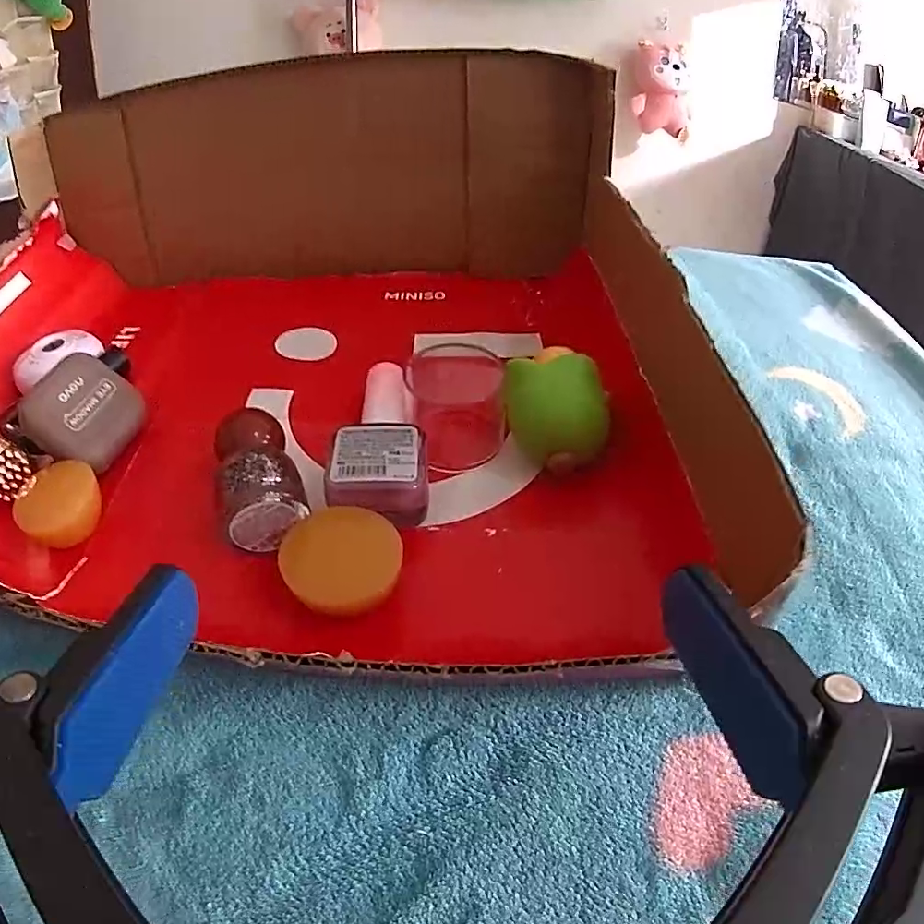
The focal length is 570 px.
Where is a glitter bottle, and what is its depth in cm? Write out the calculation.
Location: (257, 482)
Opposite edges: (215, 490), (296, 469)
Span in pixels = √((296 − 215)² + (490 − 469)²) = 84 px
True span ≈ 2.8 cm
Depth = focal length × true span / span in pixels = 570 × 2.8 / 84 = 19.0 cm
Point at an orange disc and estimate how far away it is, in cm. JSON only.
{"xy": [342, 560], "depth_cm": 16.2}
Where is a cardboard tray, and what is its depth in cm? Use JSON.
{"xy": [695, 413], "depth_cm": 16.4}
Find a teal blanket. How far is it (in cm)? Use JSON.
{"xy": [427, 800], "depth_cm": 12.2}
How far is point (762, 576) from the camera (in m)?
0.115
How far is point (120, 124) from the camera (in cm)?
28.6
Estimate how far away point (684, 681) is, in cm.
14.5
